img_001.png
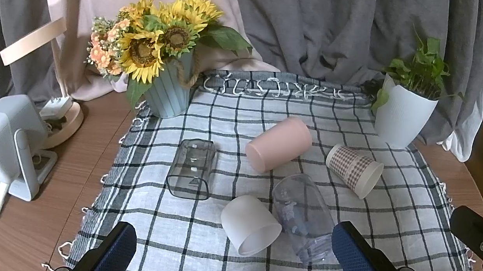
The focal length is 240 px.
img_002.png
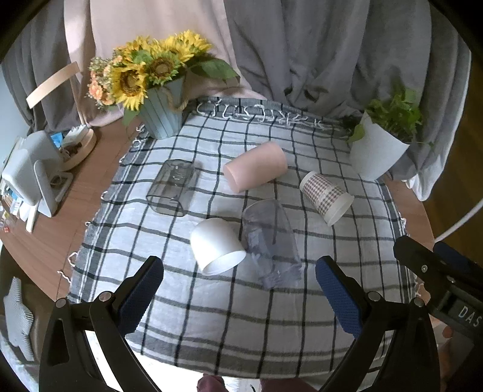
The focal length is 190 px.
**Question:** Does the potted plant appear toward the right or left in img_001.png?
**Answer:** right

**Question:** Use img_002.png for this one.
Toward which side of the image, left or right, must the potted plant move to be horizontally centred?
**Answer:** right

